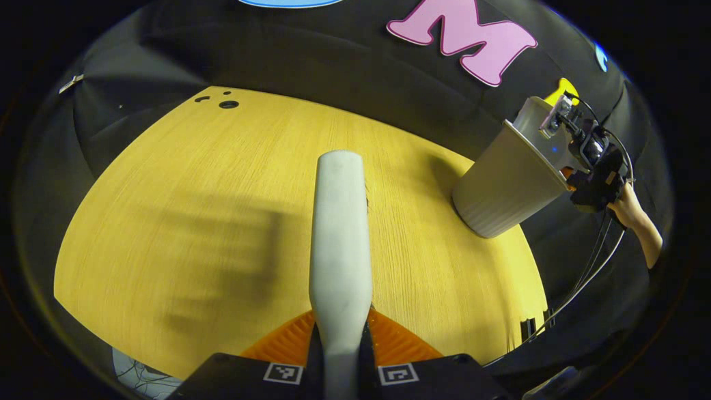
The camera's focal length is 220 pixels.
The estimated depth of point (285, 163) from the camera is 37 centimetres.
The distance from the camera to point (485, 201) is 40 centimetres.
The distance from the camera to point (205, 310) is 17 centimetres.
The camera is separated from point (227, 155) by 33 centimetres.
